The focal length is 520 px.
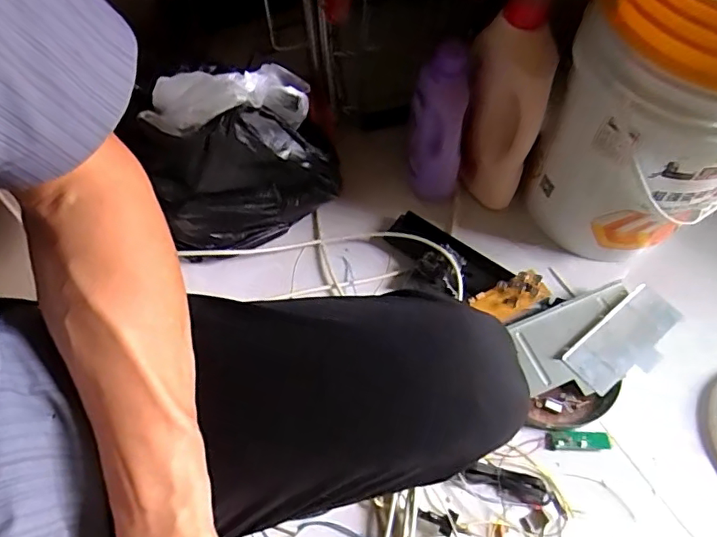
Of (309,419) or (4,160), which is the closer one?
(4,160)

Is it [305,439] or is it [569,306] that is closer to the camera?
[305,439]

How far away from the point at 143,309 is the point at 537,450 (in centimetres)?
59.6

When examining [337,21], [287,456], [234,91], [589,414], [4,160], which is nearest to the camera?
[4,160]

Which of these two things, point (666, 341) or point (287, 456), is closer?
point (287, 456)

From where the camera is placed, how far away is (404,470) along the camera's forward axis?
1.178ft

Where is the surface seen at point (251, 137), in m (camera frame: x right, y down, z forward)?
(-0.145, -0.178, 0.706)

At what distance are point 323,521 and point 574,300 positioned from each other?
0.49 m

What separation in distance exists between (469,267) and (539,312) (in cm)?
13.2

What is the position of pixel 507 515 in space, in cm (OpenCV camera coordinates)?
(19.1, 31.8, 68.3)

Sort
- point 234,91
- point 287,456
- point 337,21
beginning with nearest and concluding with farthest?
point 287,456, point 234,91, point 337,21

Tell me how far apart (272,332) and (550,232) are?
679mm

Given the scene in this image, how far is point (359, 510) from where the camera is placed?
2.231 feet

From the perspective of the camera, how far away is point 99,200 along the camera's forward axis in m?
0.32

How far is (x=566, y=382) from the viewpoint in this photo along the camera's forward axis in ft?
2.50

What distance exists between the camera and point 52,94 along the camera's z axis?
0.807ft

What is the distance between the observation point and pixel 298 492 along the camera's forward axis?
1.185 feet

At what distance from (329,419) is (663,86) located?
20.50 inches

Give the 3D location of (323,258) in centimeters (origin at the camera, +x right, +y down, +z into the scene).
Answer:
(-5.9, -1.7, 87.2)

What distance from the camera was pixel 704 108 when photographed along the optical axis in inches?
22.88

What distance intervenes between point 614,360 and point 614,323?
0.06 meters

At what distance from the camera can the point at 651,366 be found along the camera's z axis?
0.76 m

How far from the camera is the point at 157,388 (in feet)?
1.05
